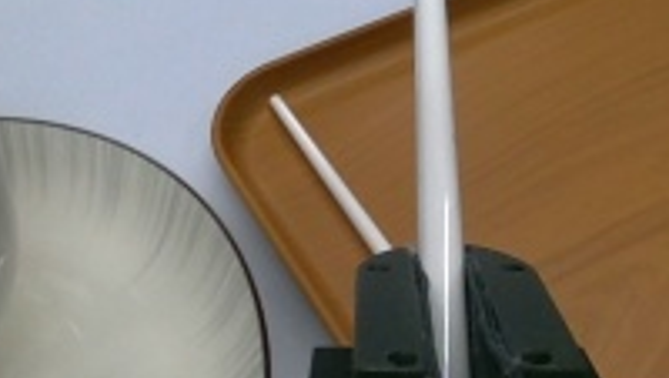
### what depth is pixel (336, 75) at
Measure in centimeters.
I'd estimate 25.9 cm.

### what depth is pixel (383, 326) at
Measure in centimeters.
I'd estimate 8.4 cm.

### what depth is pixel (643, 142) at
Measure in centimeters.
I'd estimate 23.4 cm.

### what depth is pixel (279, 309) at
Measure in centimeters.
I'd estimate 20.1 cm.

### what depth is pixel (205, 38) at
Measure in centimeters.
I'd estimate 28.1 cm.

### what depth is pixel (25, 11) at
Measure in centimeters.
I'd estimate 29.6 cm.

